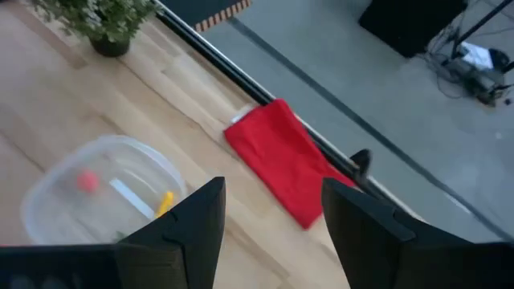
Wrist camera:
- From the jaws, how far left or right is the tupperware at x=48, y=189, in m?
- 0.299 m left
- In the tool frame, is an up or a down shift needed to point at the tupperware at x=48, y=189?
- down
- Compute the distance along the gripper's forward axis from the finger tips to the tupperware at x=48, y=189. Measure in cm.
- approximately 22.0 cm
